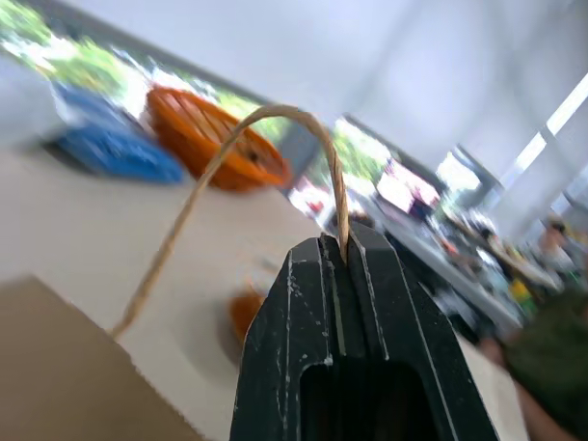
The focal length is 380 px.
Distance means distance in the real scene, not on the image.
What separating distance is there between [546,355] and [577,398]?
10.0cm

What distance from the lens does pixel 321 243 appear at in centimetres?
8.7

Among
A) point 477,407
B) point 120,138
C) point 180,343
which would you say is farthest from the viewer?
point 120,138

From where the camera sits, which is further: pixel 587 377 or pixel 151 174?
pixel 587 377

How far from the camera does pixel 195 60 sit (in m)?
0.901

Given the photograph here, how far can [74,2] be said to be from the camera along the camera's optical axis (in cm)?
68.1

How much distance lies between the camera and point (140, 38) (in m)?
0.789

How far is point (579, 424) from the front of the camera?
824 mm

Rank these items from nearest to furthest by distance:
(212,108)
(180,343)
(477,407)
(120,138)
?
(477,407) → (180,343) → (120,138) → (212,108)

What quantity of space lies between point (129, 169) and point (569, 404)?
1018 mm

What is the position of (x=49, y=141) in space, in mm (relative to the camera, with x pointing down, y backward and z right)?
(-90, -433, -278)

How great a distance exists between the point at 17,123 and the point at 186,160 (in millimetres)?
240

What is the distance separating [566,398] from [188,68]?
1154 mm

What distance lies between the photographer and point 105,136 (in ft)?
1.347

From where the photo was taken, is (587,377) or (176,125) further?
(587,377)

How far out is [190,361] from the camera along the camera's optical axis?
283 millimetres

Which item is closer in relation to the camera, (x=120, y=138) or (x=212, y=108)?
(x=120, y=138)

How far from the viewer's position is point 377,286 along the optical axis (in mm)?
65

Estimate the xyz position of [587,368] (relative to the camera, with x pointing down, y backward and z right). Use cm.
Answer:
(33.2, -84.1, 66.0)

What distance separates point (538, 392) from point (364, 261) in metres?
1.057

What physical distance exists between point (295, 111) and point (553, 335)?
1064 mm

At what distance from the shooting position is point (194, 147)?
0.533 meters

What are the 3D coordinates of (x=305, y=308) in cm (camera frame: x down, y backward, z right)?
(1.5, -6.4, 0.2)
